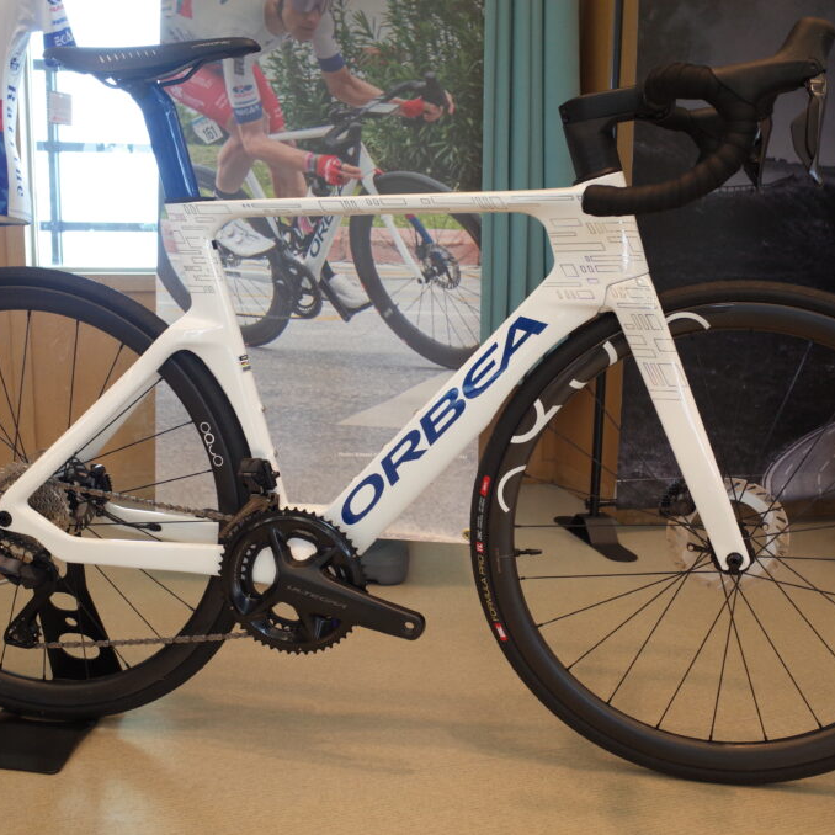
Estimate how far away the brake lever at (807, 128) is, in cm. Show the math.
Edges: (822, 73), (814, 181)
Physical size ≈ 10.9 cm
Apparent size = sqrt((822 - 814)^2 + (181 - 73)^2) = 108 px
Focal length ≈ 980 px
Distance = focal length * physical size / apparent size = 980 * 10.9 / 108 = 98.9 cm
